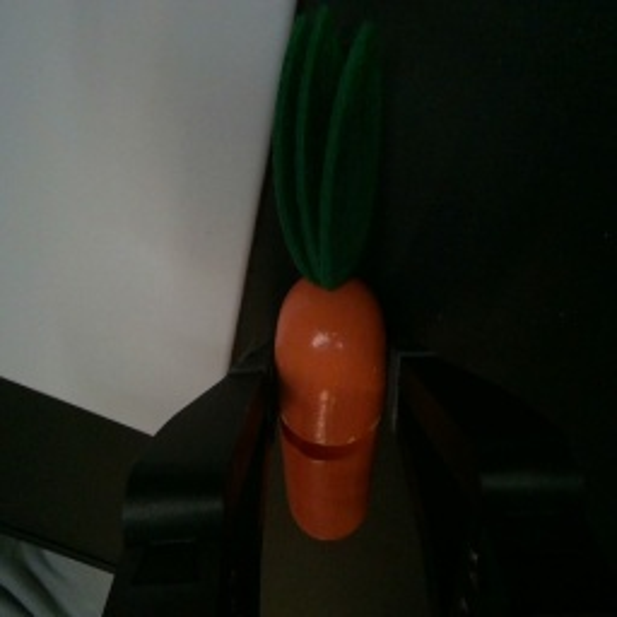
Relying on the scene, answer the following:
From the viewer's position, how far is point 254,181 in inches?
4.88

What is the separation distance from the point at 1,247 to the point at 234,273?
9.7 centimetres

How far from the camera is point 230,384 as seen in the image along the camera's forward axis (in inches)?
4.09

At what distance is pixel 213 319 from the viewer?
0.143 m

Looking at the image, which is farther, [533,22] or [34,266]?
[34,266]

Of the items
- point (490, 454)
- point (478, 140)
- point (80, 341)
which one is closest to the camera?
point (490, 454)

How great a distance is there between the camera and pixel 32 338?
162 mm

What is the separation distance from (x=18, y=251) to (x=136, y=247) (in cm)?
5.3

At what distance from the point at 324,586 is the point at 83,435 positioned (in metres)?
0.130

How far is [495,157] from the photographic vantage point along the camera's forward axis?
113 millimetres

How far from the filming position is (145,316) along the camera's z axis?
5.83 inches

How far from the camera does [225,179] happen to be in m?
0.124

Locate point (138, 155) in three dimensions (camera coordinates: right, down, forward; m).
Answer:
(-0.057, -0.038, 0.126)

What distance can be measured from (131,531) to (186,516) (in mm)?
11

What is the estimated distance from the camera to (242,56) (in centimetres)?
11.0

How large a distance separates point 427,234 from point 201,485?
91 millimetres

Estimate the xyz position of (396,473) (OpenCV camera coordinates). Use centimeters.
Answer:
(3.6, 5.3, 15.9)

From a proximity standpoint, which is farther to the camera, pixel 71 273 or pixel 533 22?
pixel 71 273

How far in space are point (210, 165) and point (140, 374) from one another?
0.076m

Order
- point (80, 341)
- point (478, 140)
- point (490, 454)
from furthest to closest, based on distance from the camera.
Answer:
1. point (80, 341)
2. point (478, 140)
3. point (490, 454)

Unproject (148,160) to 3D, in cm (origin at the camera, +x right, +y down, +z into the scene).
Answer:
(-5.4, -3.7, 12.6)

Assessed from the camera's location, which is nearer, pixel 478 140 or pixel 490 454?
pixel 490 454

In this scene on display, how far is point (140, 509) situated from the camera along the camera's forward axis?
0.070 metres
